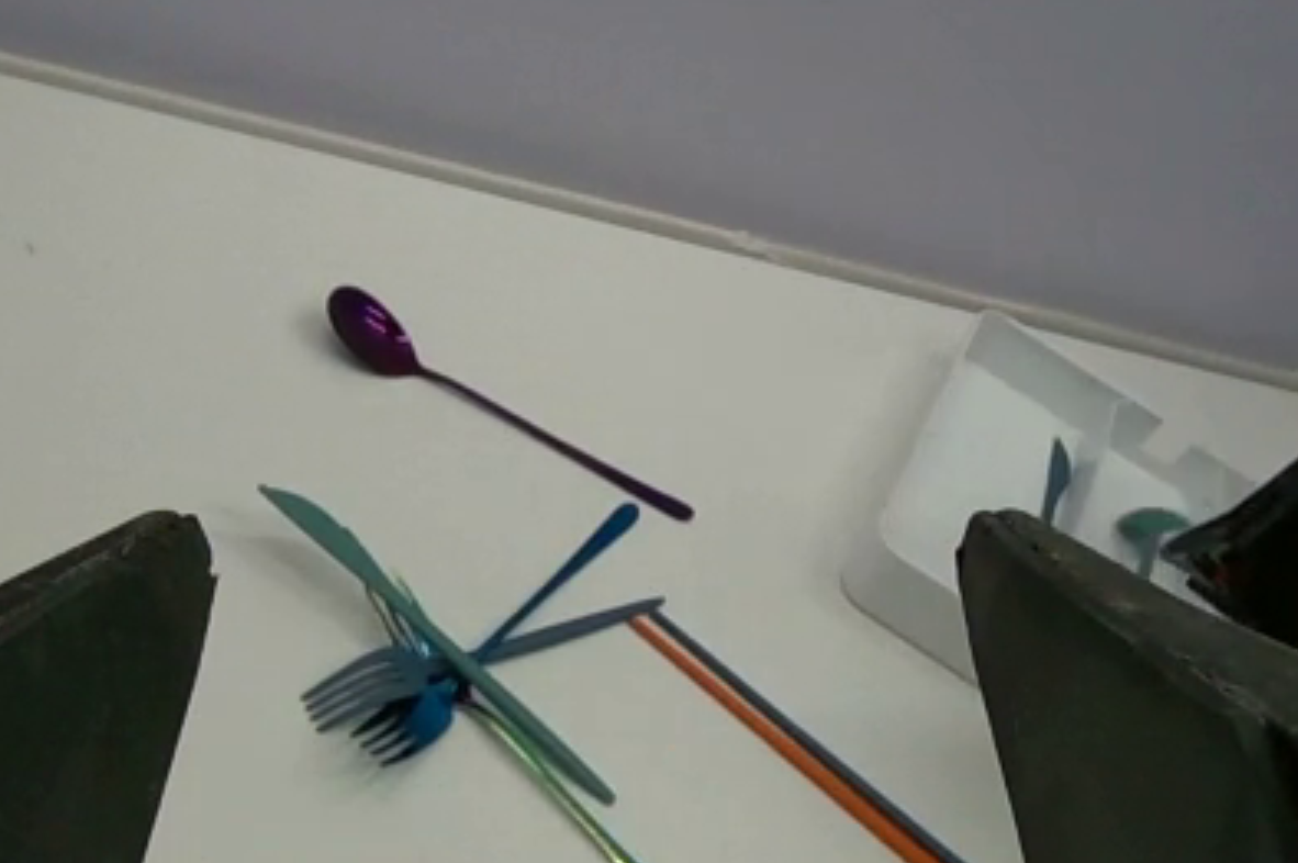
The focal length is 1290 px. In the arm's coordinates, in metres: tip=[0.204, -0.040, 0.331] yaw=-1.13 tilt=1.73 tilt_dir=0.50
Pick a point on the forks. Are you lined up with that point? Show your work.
Forks: at (380, 690)
Spot straight below the gripper: below the image
Offset right in the image ~ 0.024 m
Offset up in the image ~ 0.200 m
Image right, in the arm's axes = (cos(yaw), sin(yaw)) = (cos(-1.13), sin(-1.13)) = (0.427, -0.904)
Image up, in the arm's axes = (-sin(yaw), cos(yaw)) = (0.904, 0.427)
Move = offset right * image right + offset up * image up = 0.024 * (0.427, -0.904) + 0.200 * (0.904, 0.427) = (0.191, 0.064) m
Target = tip + move = (0.204, -0.040) + (0.191, 0.064) = (0.395, 0.024) m
Distance to move = sqrt(0.191**2 + 0.064**2) = 0.201 m
Lined up (within 0.02 m)? 0.201 >= 0.02, so no
